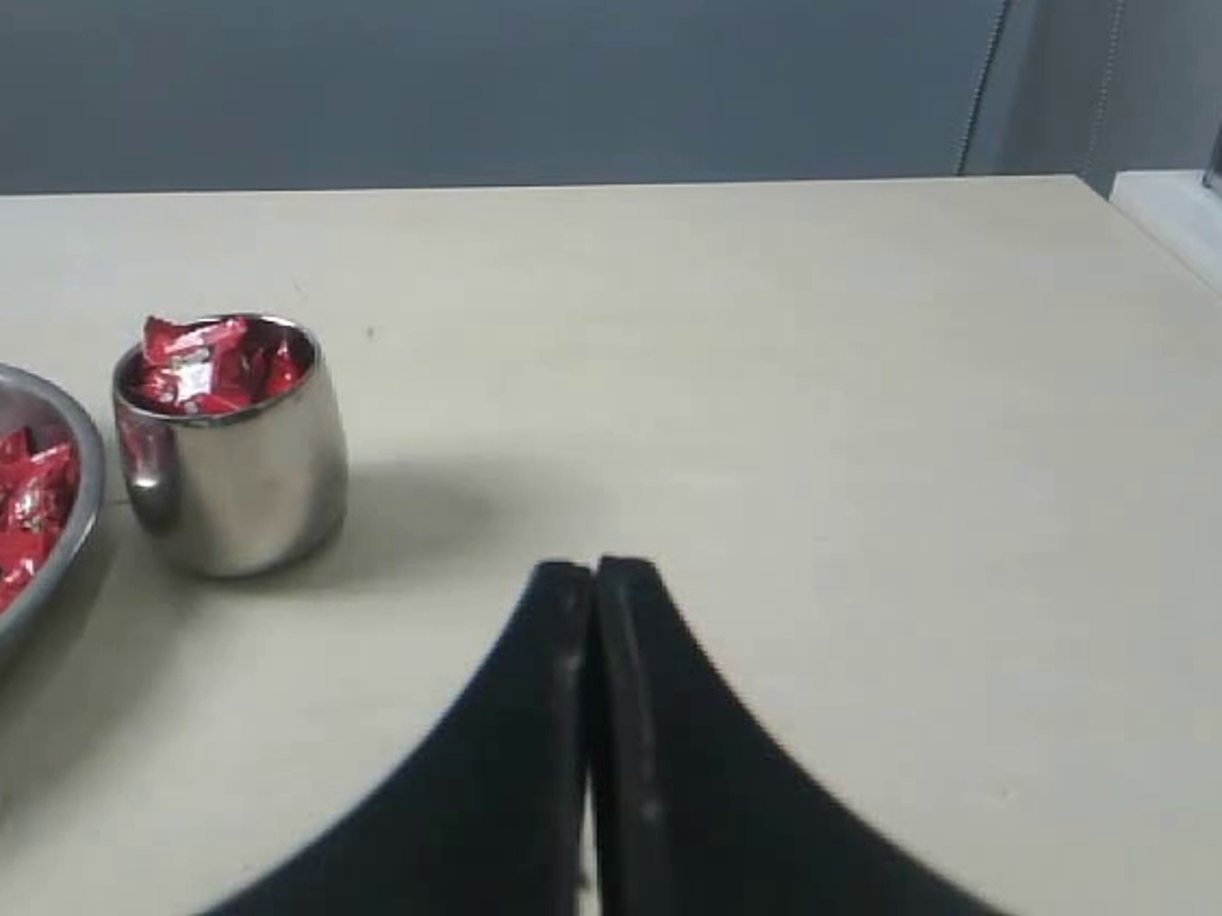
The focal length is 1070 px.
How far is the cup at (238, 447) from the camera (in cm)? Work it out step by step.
Physical size ≈ 7.3 cm
Opposite edges: (123, 480), (338, 419)
Size in the image = sqrt((338 - 123)^2 + (480 - 419)^2) = 223 px
Depth = focal length * physical size / size in the image = 1070 * 7.3 / 223 = 35.0 cm
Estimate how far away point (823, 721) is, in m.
0.333
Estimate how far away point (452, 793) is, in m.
0.072
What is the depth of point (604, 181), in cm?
97.6
